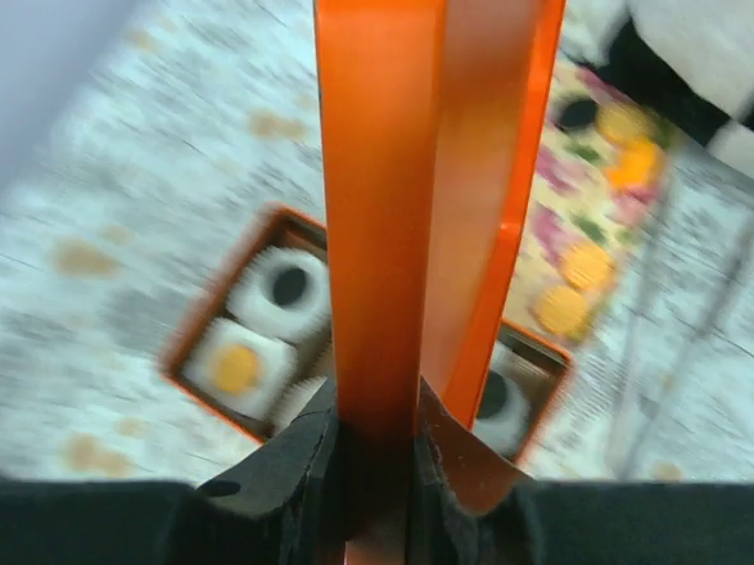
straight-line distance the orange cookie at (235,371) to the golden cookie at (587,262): 352 mm
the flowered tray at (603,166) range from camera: 561 mm
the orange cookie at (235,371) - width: 46 mm
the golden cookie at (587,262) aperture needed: 46 mm
